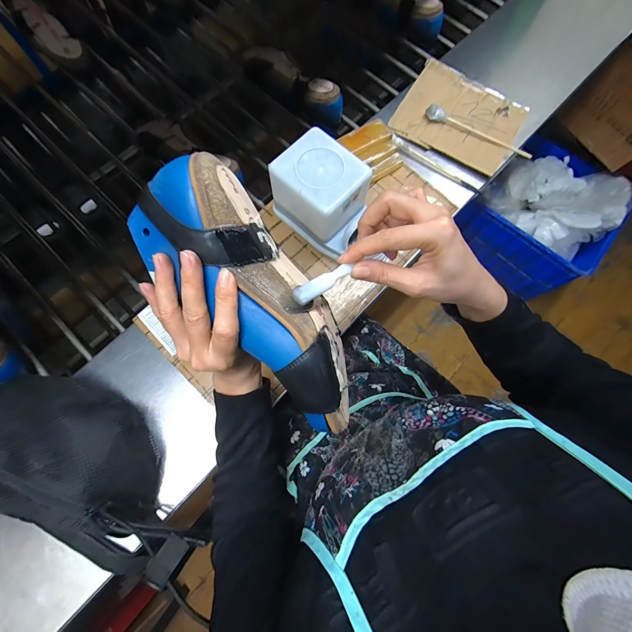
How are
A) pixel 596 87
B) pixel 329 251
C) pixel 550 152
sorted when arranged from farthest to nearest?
pixel 550 152
pixel 596 87
pixel 329 251

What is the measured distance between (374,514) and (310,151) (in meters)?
0.41

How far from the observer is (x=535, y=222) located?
107.2cm

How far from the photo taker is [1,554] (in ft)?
1.21

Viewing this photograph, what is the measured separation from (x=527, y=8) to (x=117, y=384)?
1.18 metres

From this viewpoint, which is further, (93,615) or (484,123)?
(93,615)

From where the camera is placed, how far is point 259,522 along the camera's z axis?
0.970 feet

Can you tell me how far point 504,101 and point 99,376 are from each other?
83.3 cm

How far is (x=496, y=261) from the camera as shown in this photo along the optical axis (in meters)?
1.22

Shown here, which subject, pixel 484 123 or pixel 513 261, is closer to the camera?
pixel 484 123

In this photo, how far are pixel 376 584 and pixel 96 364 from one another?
44.2 cm

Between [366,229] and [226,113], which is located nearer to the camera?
[366,229]

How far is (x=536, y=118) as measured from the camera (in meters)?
0.58

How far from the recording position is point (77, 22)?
0.71 m

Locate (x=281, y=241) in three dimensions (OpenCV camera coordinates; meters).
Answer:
(-0.054, -0.119, 0.474)

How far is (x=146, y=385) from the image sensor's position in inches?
16.51

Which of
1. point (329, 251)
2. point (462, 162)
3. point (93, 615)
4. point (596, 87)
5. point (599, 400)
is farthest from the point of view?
point (596, 87)

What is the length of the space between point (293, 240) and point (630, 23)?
96.3 cm

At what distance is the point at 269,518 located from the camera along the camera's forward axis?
0.31 metres

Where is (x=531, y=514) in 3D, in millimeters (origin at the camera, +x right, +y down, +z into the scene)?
(117, 108, 161)

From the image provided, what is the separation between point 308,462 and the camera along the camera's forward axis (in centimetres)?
38.5

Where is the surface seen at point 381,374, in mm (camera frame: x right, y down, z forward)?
(103, 93, 470)
